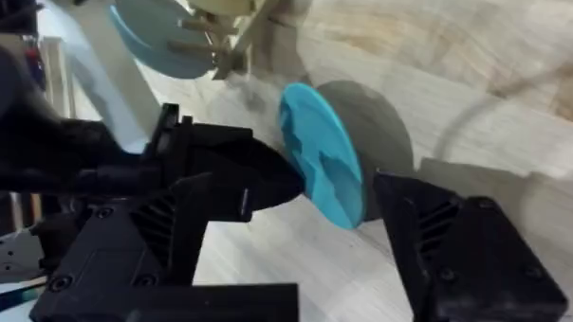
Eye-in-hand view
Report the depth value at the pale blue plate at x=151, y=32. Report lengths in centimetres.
28.7 centimetres

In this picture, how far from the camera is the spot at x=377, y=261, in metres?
0.269 metres

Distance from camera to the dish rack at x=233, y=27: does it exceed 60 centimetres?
no

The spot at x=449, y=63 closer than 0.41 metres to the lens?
yes

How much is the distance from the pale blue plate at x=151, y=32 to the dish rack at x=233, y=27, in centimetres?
7.0 centimetres

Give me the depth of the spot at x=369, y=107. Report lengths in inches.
9.9 inches

